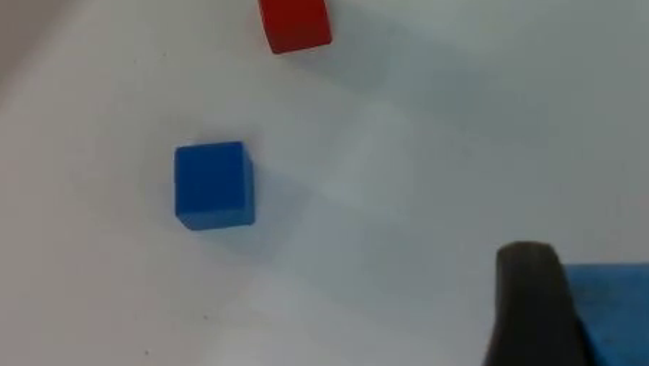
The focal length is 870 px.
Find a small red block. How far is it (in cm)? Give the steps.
Pixel: (292, 9)
Edge pixels: (262, 15), (324, 2)
Apparent size = sqrt((324 - 262)^2 + (15 - 2)^2) = 63 px
Physical size ≈ 2.9 cm
Depth = focal length * physical size / apparent size = 870 * 2.9 / 63 = 40.0 cm
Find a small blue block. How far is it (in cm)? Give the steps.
Pixel: (213, 173)
Edge pixels: (212, 145), (216, 229)
Apparent size = sqrt((216 - 212)^2 + (229 - 145)^2) = 84 px
Physical size ≈ 3.7 cm
Depth = focal length * physical size / apparent size = 870 * 3.7 / 84 = 38.3 cm
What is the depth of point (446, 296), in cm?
37.9
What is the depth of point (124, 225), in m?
0.384
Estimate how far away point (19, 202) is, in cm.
38.6
